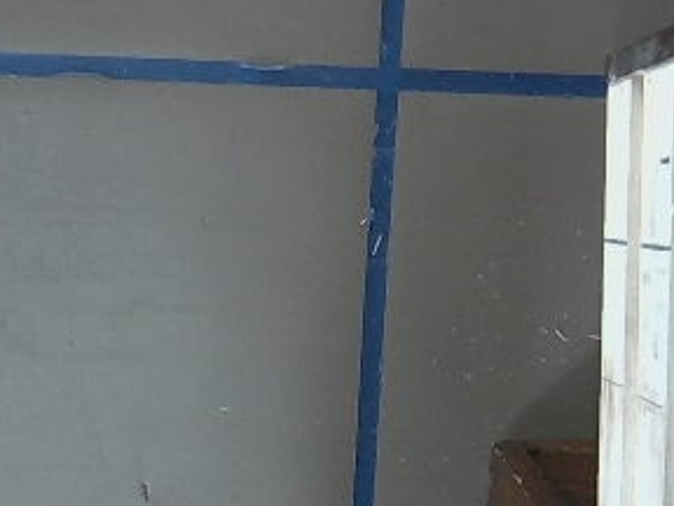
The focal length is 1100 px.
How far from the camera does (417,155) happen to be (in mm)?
488

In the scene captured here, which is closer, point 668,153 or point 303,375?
point 668,153

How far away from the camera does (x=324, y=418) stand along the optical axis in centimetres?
50.1

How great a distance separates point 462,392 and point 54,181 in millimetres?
207

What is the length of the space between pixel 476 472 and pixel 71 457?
0.188 m

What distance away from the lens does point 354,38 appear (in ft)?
1.570

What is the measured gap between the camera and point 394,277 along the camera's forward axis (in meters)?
0.495

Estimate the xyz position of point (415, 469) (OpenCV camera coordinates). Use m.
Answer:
(0.036, 0.101, 0.508)

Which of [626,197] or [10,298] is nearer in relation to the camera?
[626,197]

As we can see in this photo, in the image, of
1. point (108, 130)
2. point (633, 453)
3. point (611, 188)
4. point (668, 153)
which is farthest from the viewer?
point (108, 130)

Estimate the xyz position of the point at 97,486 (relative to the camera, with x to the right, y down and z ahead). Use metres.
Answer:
(-0.111, 0.108, 0.498)

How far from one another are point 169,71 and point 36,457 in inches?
7.32

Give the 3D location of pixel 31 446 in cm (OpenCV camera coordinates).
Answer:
(-14.0, 8.9, 49.3)

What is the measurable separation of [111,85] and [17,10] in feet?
0.164

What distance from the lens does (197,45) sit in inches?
18.66

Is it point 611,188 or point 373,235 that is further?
point 373,235

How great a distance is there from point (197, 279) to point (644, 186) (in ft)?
0.694

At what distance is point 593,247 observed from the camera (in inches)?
19.67

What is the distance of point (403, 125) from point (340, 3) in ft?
0.193

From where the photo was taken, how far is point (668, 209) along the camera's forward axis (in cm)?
33.6

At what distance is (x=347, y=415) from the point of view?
50.2 cm

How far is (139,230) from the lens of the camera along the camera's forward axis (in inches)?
19.03

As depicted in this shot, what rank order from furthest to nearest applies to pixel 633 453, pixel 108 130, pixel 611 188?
pixel 108 130
pixel 611 188
pixel 633 453
